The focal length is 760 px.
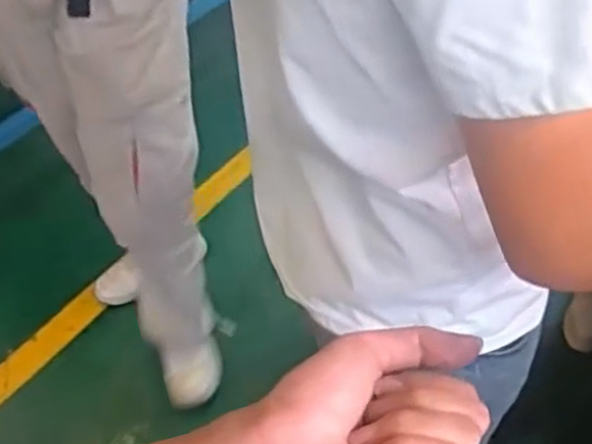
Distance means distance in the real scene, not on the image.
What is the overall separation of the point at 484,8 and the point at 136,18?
97.0 centimetres

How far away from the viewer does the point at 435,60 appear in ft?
1.514

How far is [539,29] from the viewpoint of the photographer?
41.0 cm

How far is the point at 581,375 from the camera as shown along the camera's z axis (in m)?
1.698

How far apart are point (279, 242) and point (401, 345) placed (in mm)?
508

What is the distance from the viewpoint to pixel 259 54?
0.766 metres

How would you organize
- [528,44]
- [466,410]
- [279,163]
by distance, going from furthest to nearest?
1. [279,163]
2. [528,44]
3. [466,410]

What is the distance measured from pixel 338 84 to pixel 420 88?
0.062 metres

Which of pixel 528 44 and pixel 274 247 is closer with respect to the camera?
pixel 528 44

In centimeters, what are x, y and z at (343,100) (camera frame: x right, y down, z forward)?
(3.7, -8.9, 58.5)

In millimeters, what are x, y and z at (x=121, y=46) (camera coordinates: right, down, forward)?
(-268, -271, 1308)

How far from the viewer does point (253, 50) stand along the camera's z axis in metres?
0.764

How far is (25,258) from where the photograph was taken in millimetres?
2458

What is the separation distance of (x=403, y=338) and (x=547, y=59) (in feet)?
0.605

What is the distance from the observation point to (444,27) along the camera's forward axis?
0.438 meters

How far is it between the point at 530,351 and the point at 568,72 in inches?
17.09

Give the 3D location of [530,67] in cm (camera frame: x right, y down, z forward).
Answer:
(13.0, -8.5, 42.2)

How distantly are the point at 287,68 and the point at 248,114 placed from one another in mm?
236

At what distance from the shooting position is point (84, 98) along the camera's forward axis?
4.392 ft

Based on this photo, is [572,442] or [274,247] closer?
[274,247]

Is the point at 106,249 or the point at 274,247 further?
the point at 106,249

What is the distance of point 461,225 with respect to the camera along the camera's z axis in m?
0.618

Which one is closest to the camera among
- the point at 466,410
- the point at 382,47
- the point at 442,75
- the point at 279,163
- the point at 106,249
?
the point at 466,410
